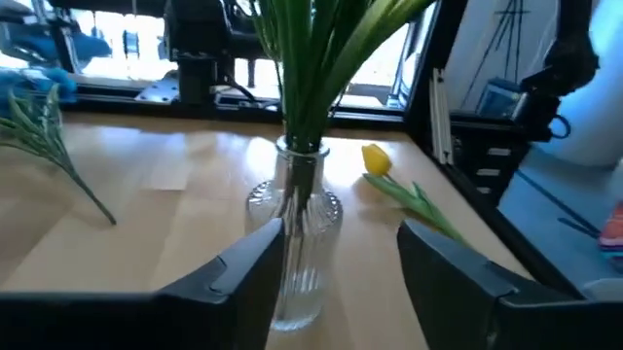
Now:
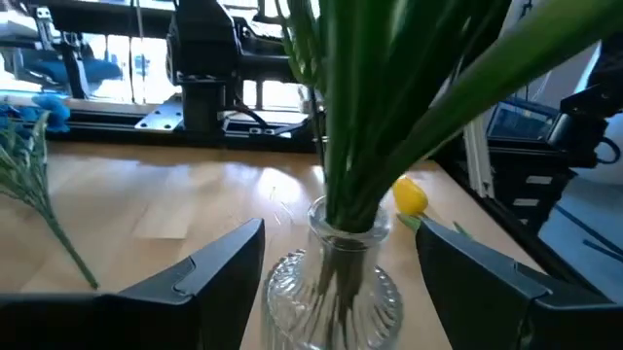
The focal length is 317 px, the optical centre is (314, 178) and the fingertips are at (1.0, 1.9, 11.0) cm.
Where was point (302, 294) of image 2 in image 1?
[275, 204]
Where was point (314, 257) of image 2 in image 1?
[281, 173]
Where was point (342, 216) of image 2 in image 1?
[297, 141]
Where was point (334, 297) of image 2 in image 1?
[295, 203]
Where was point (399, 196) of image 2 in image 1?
[367, 160]
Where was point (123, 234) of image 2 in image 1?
[132, 187]
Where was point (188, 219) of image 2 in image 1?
[186, 176]
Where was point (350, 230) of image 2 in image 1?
[304, 152]
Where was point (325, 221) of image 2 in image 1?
[286, 148]
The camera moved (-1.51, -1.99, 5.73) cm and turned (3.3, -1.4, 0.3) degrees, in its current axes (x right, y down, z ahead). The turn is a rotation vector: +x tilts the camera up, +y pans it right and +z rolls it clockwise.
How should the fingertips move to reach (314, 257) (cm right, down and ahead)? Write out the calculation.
In image 1: (281, 173)
Lens distortion: small
With the camera's turn undone = (281, 173) rotated by (-3.3, 1.4, -0.3) degrees = (289, 191)
Disparity in y = 191 − 257 = -66 px
Pixels from centre = 191 − 178 = 13 px
Depth = (focal length × move down − pixels from centre × move ahead) / disparity = (317 × (-1.99) − 13 × 5.73) / (-66) = (-630.83 − 74.49) / (-66) = -705.32 / (-66) = 10.7 cm
Right of the camera = (x − centre x) × depth / focal length = (314 − 314) × 10.7 / 317 = 0.0 cm
Down from the camera = (y − centre y) × depth / focal length = (257 − 178) × 10.7 / 317 = 2.7 cm
From the fingertips = (right, down, depth) − fingertips = (0.0, 2.7, 10.7) − (1.0, 1.9, 11.0) = (-1.0, 0.8, -0.3) cm
Between the fingers? yes
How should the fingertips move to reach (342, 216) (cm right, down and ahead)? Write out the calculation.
In image 1: (297, 141)
Lens distortion: small
With the camera's turn undone = (297, 141) rotated by (-3.3, 1.4, -0.3) degrees = (305, 160)
Disparity in y = 160 − 216 = -56 px
Pixels from centre = 160 − 178 = -18 px
Depth = (focal length × move down − pixels from centre × move ahead) / disparity = (317 × (-1.99) − (-18) × 5.73) / (-56) = (-630.83 − (-103.14)) / (-56) = -527.69 / (-56) = 9.4 cm
Right of the camera = (x − centre x) × depth / focal length = (342 − 314) × 9.4 / 317 = 0.8 cm
Down from the camera = (y − centre y) × depth / focal length = (216 − 178) × 9.4 / 317 = 1.1 cm
From the fingertips = (right, down, depth) − fingertips = (0.8, 1.1, 9.4) − (1.0, 1.9, 11.0) = (-0.2, -0.8, -1.6) cm
Between the fingers? maybe
